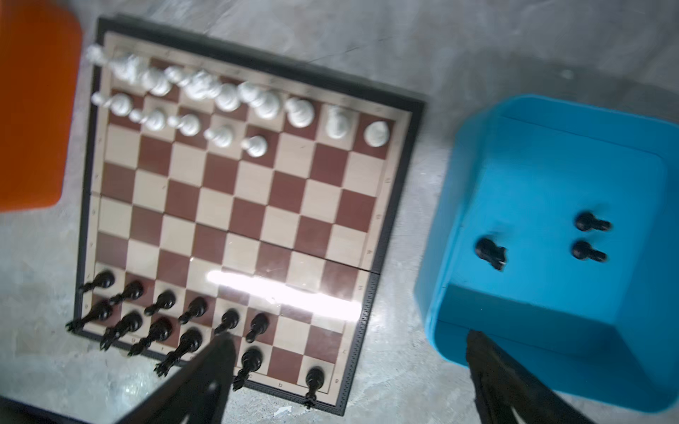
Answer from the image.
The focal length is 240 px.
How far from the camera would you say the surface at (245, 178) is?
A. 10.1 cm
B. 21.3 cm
B
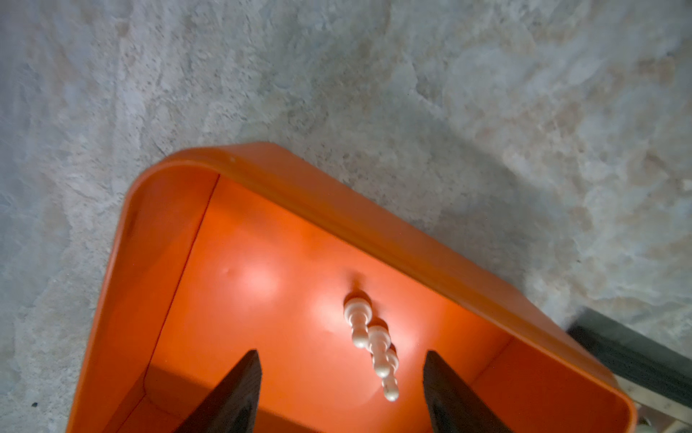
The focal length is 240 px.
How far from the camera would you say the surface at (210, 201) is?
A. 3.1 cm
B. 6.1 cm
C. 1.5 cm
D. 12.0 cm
D
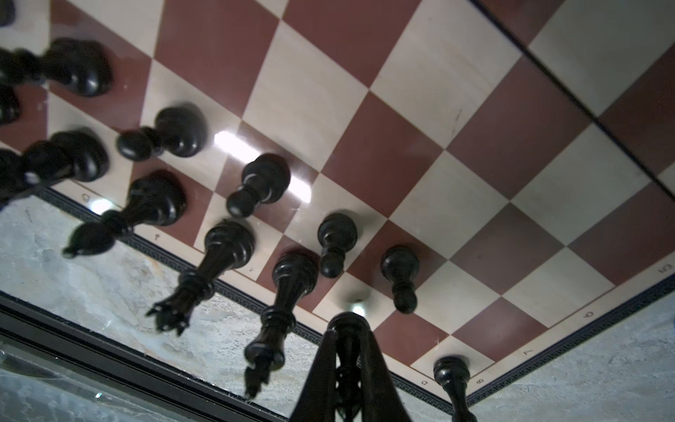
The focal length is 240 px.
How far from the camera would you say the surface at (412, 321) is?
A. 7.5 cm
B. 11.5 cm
B
